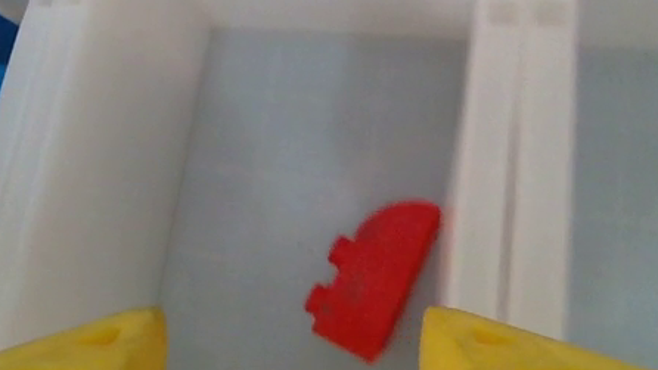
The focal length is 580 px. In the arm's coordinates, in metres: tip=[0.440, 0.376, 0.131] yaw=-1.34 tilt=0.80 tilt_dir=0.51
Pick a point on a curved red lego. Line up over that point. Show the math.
Curved red lego: pixel (375, 274)
Going straight down, the gripper lands at: (366, 322)
Error right in the image ≈ 0.003 m
Error up in the image ≈ 0.013 m
Image right, in the arm's axes = (cos(yaw), sin(yaw)) = (cos(-1.34), sin(-1.34)) = (0.229, -0.973)
Image up, in the arm's axes = (-sin(yaw), cos(yaw)) = (0.973, 0.229)
Move = error right × image right + error up × image up = 0.003 × (0.229, -0.973) + 0.013 × (0.973, 0.229) = (0.013, 0.000) m
Goal = tip + move = (0.440, 0.376) + (0.013, 0.000) = (0.453, 0.376) m
Distance to move = √(0.013² + 0.000²) = 0.013 m
Lined up before the move (within 0.02 m)? 0.013 < 0.02, so yes
